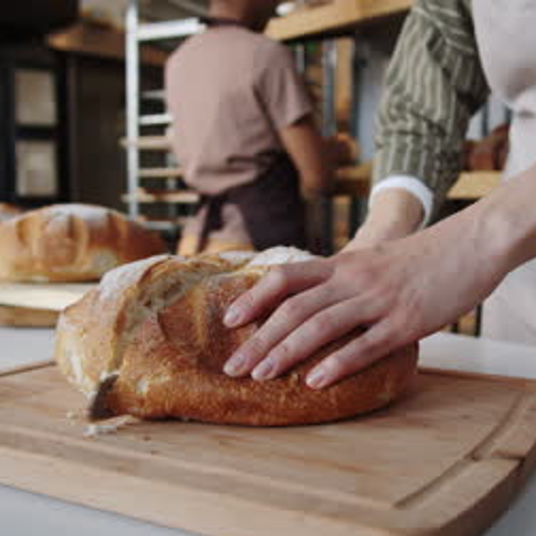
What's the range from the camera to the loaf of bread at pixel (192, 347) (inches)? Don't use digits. twenty-four inches
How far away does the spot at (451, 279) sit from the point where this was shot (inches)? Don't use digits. twenty-three inches
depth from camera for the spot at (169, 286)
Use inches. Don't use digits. twenty-five inches
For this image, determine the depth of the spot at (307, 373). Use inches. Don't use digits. twenty-three inches
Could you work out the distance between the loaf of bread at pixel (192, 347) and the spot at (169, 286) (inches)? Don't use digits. two inches
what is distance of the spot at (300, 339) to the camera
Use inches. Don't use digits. twenty-three inches
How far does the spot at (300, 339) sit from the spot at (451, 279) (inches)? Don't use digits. four inches
